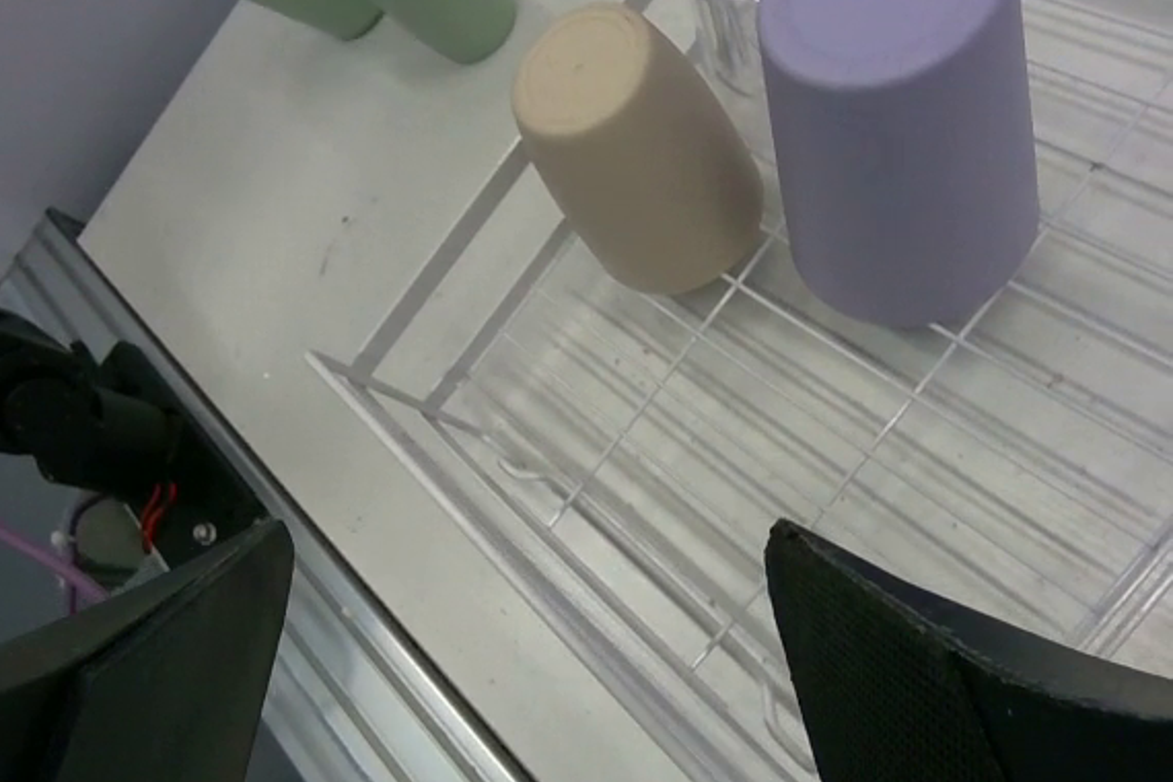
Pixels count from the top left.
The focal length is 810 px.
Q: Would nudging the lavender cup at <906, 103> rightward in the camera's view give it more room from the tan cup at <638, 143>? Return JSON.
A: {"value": "yes"}
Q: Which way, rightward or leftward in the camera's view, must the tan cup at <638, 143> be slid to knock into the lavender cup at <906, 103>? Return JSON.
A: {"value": "rightward"}
